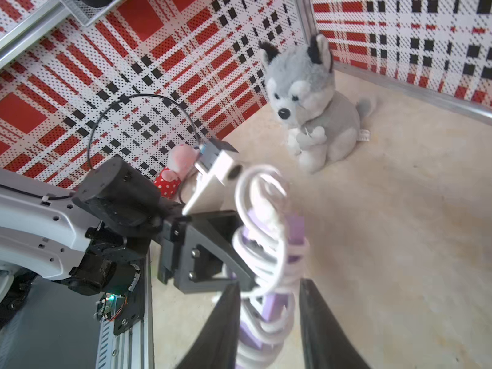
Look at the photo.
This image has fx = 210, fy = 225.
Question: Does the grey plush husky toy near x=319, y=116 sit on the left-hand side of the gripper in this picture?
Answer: no

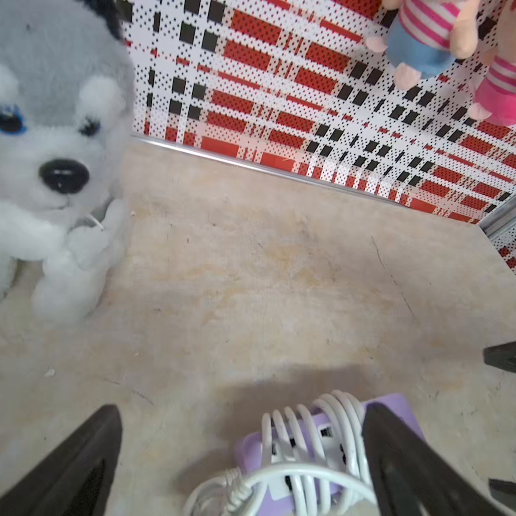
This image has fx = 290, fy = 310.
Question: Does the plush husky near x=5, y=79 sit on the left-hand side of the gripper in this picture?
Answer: yes

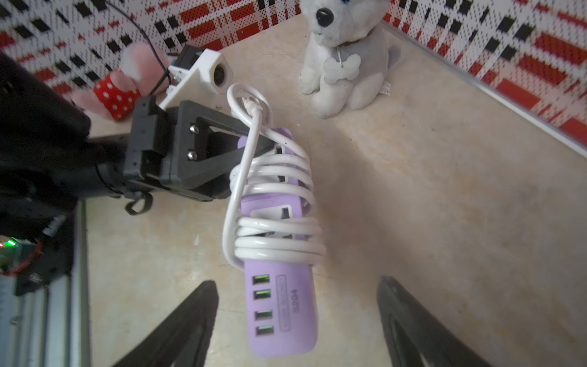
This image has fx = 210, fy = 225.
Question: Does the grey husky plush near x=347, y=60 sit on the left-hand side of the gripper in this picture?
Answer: no

